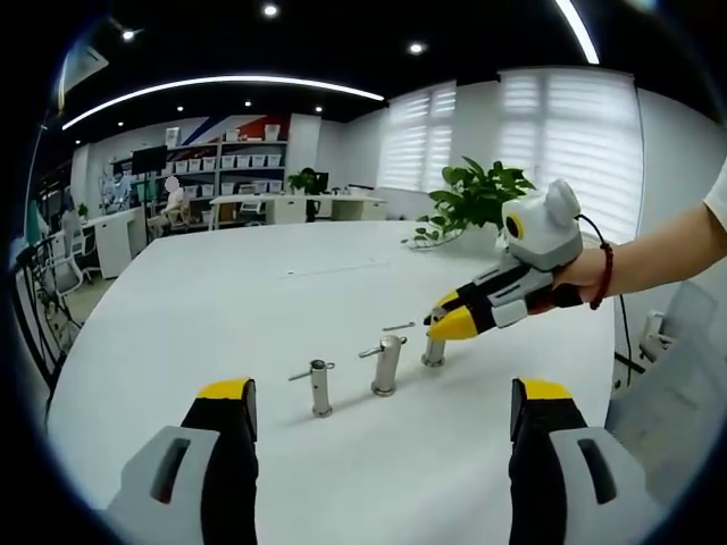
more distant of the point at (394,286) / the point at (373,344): the point at (394,286)
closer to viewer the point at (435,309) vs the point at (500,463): the point at (500,463)
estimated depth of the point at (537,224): 17.2cm
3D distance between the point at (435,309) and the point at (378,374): 8.9cm
